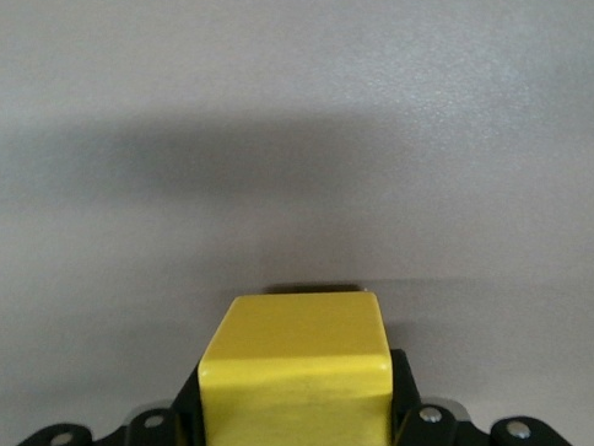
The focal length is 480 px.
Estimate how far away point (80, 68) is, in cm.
16.4
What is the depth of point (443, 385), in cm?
18.2
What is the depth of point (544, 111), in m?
0.17
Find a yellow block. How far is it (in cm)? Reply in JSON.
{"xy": [296, 370], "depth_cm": 12.4}
